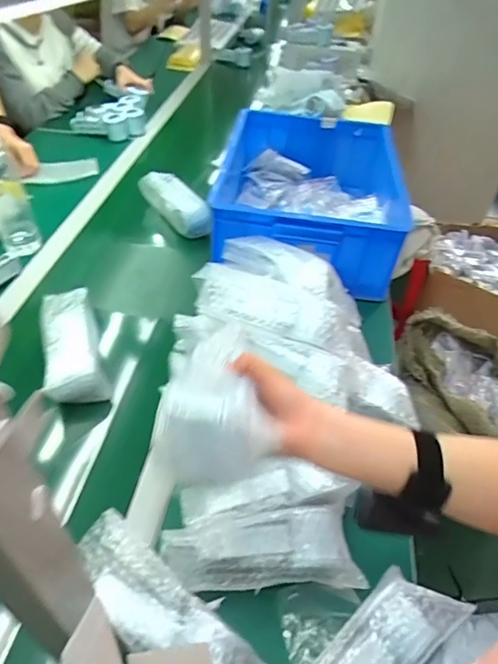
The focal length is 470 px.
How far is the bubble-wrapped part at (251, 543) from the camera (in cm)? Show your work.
Edge pixels: (158, 551), (347, 547)
Real size ≈ 19.9 cm
Size in pixels = √((347 - 158)² + (551 - 547)²) = 189 px
Distance from the camera = focal length × real size / size in pixels = 470 × 19.9 / 189 = 49.5 cm
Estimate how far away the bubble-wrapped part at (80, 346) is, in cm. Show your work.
Edge pixels: (57, 294), (81, 404)
Real size ≈ 17.1 cm
Size in pixels = √((81 - 57)² + (404 - 294)²) = 113 px
Distance from the camera = focal length × real size / size in pixels = 470 × 17.1 / 113 = 71.1 cm
